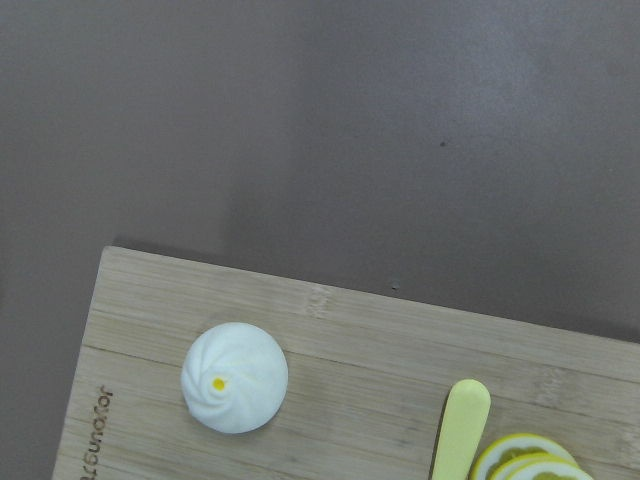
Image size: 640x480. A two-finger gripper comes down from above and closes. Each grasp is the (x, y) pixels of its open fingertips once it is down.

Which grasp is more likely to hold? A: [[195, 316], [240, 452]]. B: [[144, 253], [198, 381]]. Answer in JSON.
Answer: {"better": "A", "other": "finger_hits_object"}

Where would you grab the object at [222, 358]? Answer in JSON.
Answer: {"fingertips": [[207, 310], [274, 440]]}

